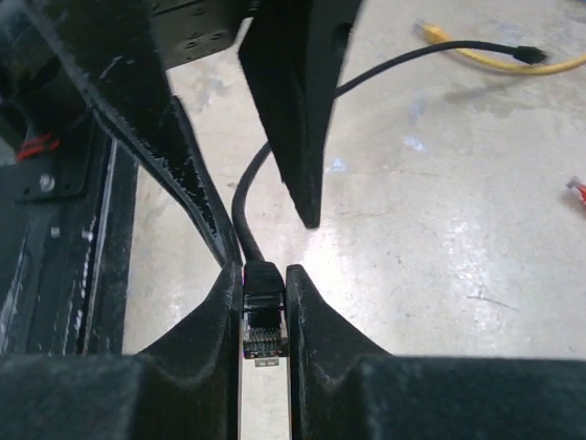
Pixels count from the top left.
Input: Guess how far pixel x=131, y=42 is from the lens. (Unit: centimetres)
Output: Roughly 9.7cm from the viewpoint.
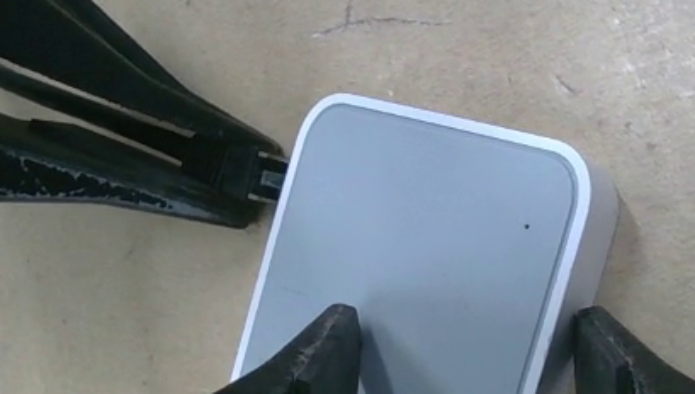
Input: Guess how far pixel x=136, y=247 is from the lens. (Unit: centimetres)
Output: Roughly 23.1cm from the viewpoint.
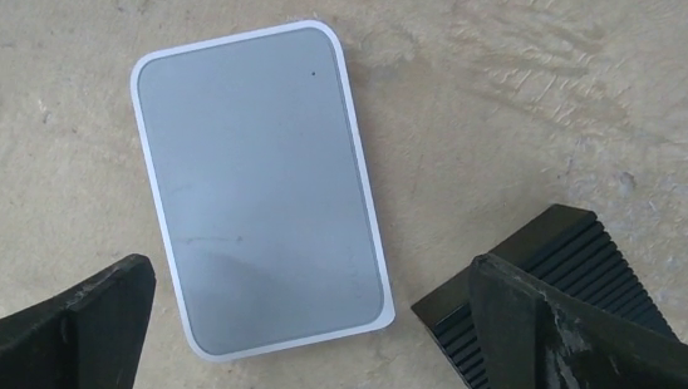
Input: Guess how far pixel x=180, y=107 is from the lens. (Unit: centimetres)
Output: Roughly 17.3cm from the viewpoint.
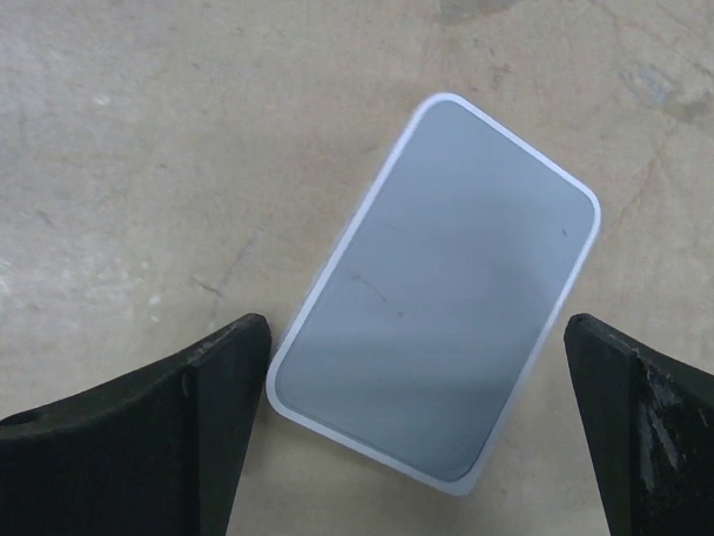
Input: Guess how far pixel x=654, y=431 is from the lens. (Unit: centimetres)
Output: Roughly 8.6cm from the viewpoint.
